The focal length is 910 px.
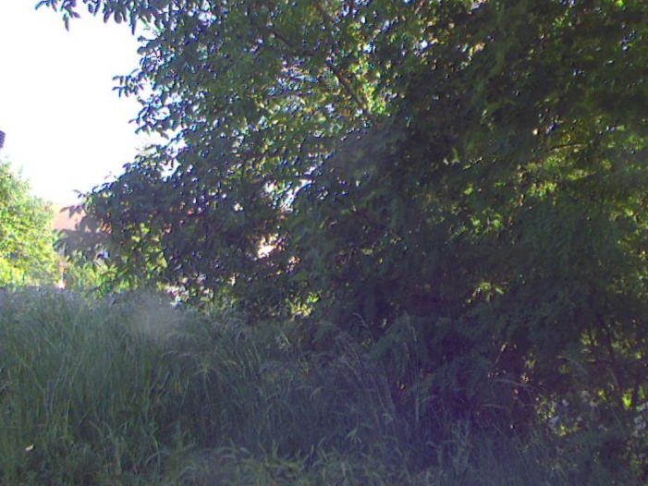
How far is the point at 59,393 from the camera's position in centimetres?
636

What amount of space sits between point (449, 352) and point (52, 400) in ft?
11.0

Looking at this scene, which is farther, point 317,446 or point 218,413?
point 218,413

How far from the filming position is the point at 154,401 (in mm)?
6323

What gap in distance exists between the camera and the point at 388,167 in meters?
7.42

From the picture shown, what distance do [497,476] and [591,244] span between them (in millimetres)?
1749

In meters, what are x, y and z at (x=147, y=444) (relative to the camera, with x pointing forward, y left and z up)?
(5.98, 1.19, -1.30)

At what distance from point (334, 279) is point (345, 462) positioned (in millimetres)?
2823

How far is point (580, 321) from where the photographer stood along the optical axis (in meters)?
7.07

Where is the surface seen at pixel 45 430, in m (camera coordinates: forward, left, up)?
(5.92, 1.86, -1.20)

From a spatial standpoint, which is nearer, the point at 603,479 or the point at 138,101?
the point at 603,479

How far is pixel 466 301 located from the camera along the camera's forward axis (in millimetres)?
10252

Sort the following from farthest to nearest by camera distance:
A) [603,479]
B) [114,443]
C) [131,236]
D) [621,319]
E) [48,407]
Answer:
[131,236]
[621,319]
[48,407]
[114,443]
[603,479]

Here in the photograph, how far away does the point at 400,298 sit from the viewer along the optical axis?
393 inches

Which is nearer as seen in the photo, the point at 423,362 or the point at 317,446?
the point at 317,446

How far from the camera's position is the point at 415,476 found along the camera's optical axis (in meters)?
5.93

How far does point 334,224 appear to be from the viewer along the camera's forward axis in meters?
8.22

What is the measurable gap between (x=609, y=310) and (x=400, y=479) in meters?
2.69

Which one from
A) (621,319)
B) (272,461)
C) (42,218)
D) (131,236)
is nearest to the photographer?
(272,461)

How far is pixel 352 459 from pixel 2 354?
125 inches

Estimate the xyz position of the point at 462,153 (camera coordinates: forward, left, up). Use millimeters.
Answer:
(7838, -1147, 705)

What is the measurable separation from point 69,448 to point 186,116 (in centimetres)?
505

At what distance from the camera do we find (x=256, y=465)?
605cm
